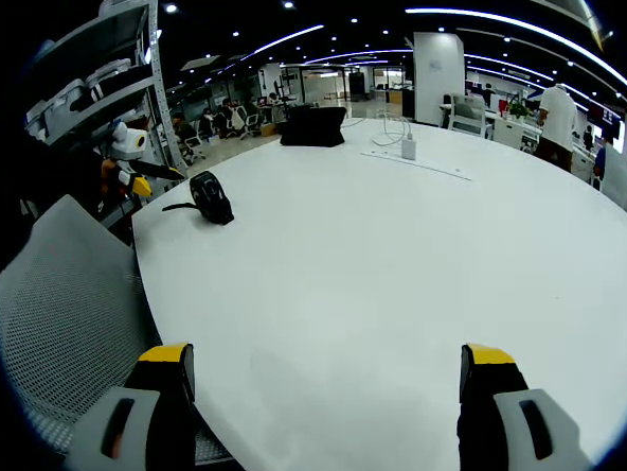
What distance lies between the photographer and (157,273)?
0.966 feet

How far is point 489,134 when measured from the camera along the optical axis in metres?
2.093

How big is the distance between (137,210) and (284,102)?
16.177ft

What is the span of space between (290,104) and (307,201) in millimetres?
5565

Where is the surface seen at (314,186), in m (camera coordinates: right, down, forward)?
(0.001, -0.099, 0.447)

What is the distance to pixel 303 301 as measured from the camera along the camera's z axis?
22.7cm

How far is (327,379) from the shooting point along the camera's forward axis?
158 millimetres

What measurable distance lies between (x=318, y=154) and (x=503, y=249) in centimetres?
52.8

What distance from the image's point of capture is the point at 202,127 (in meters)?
4.697

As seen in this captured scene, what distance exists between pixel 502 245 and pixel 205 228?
1.601 feet

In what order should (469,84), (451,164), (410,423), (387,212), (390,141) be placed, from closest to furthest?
(410,423)
(387,212)
(451,164)
(390,141)
(469,84)

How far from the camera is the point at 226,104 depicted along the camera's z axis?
4712 millimetres

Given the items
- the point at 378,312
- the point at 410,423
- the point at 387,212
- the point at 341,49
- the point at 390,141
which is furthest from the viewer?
the point at 341,49

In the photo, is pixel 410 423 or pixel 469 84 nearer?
pixel 410 423

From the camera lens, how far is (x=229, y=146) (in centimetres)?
420.7

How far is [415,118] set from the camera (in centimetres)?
471.9

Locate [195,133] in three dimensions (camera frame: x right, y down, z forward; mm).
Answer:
(-2509, -2178, 3956)

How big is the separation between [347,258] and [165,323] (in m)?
0.242

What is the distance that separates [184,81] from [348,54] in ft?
15.457

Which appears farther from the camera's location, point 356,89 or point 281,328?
point 356,89

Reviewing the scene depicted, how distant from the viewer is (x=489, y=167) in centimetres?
47.0

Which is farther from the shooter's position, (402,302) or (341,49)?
(341,49)

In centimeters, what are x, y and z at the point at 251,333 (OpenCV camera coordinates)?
(-6.2, 9.6, 20.2)
